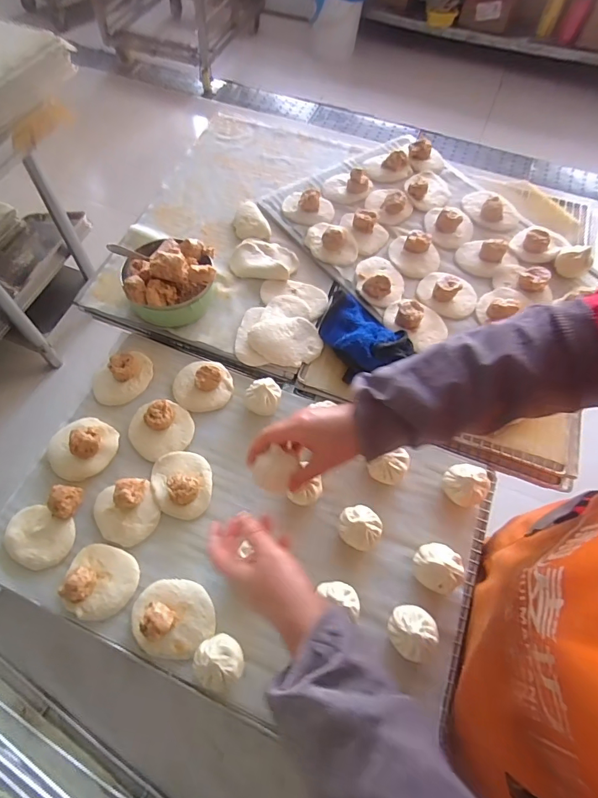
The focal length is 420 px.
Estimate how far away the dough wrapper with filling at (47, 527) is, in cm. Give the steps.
Edge pixels: (55, 485), (55, 567)
Actual size ≈ 10.6 cm
Apparent size = 567 - 485 = 82 px
Distance = focal length × actual size / apparent size = 420 × 10.6 / 82 = 54.3 cm
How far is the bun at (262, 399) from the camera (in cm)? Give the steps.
Edge pixels: (262, 378), (262, 416)
Actual size ≈ 5.7 cm
Apparent size = 416 - 378 = 38 px
Distance = focal length × actual size / apparent size = 420 × 5.7 / 38 = 63.0 cm
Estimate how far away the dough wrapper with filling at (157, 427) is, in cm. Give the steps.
Edge pixels: (127, 429), (195, 429)
Actual size ≈ 9.8 cm
Apparent size = 195 - 127 = 68 px
Distance = focal length × actual size / apparent size = 420 × 9.8 / 68 = 60.5 cm
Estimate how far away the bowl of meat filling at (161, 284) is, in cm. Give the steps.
Edge pixels: (108, 250), (212, 250)
Actual size ≈ 16.5 cm
Apparent size = 212 - 108 = 104 px
Distance = focal length × actual size / apparent size = 420 × 16.5 / 104 = 66.6 cm
